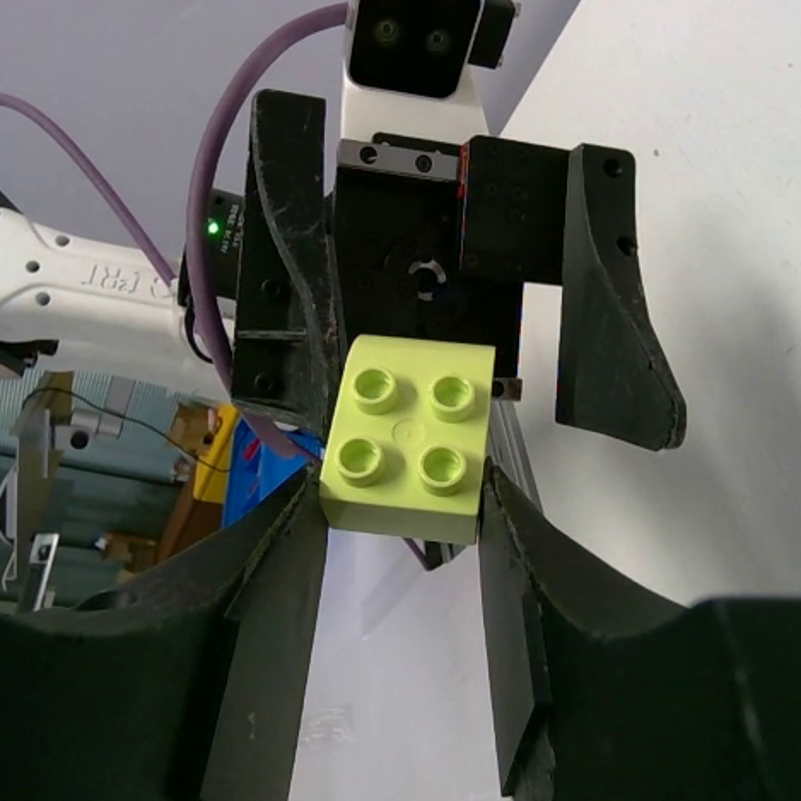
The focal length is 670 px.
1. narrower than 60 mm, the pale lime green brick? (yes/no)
Yes.
